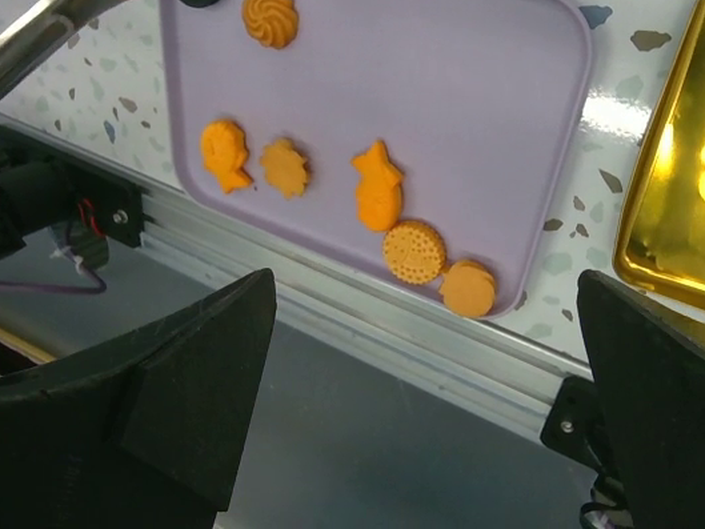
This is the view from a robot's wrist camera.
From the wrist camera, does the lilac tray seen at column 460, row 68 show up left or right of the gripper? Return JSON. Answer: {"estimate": "right"}
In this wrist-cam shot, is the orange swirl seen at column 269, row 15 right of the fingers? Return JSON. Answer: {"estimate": false}
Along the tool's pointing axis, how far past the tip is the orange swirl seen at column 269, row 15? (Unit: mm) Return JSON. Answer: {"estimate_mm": 237}
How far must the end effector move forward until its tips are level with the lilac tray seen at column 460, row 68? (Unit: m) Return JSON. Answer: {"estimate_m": 0.189}
